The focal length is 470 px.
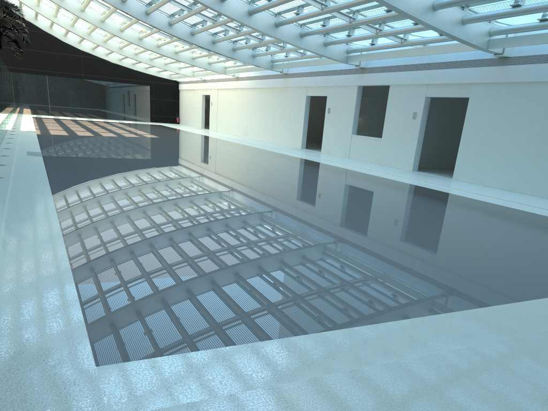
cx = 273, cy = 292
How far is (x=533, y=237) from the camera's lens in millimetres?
7119

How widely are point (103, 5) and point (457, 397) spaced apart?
23723mm

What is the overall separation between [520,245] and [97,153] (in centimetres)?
1130

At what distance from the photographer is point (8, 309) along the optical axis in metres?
3.29

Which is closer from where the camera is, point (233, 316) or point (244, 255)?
point (233, 316)

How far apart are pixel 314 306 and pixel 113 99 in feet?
119

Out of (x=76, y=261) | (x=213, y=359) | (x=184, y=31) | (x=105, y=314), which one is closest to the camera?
(x=213, y=359)

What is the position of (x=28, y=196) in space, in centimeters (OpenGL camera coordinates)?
(-366, 143, -695)

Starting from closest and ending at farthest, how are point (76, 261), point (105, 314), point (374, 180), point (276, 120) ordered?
point (105, 314)
point (76, 261)
point (374, 180)
point (276, 120)

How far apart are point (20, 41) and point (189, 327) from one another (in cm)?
3763

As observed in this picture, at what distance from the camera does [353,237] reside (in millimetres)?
6182

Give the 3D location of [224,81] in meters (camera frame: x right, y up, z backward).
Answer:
(-3.06, 13.06, -28.85)

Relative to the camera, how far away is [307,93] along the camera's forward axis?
20.5 metres

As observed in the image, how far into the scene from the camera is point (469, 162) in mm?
13238

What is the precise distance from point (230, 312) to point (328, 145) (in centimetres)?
1727

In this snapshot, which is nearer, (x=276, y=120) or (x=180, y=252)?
(x=180, y=252)

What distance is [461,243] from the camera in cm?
638

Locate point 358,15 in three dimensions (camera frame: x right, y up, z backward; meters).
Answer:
(2.34, 7.70, -12.96)

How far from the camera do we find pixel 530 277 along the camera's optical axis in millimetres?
5100

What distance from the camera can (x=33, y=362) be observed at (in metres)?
2.68

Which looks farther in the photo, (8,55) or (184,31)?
(8,55)

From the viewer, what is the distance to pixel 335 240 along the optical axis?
5971 millimetres

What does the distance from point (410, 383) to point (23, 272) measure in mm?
3286
